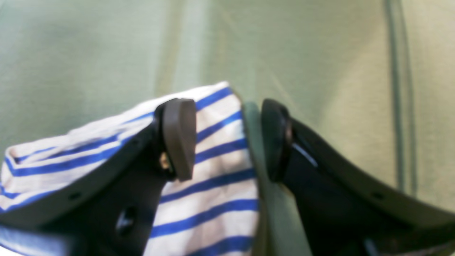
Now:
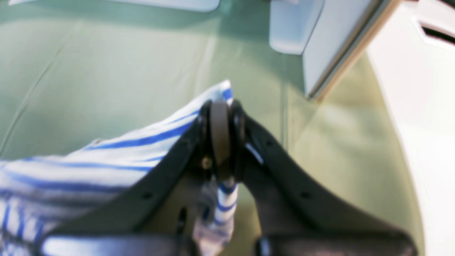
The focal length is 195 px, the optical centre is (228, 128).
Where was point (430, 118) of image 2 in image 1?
out of view
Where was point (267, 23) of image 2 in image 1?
out of view
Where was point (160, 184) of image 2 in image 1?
on the gripper
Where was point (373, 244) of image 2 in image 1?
on the gripper
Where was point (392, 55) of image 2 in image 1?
out of view
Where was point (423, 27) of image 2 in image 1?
out of view
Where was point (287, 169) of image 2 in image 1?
on the gripper
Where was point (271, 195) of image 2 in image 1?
on the gripper
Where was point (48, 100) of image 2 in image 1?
out of view
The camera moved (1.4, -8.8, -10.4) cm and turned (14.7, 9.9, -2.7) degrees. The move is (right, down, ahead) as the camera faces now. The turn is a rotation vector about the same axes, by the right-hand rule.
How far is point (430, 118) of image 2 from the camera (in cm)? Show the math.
In image 1: out of view, so can't triangulate
Depth by eye ≈ 31.2 cm
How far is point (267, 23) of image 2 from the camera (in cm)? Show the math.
In image 1: out of view, so can't triangulate
Depth by eye ≈ 39.2 cm
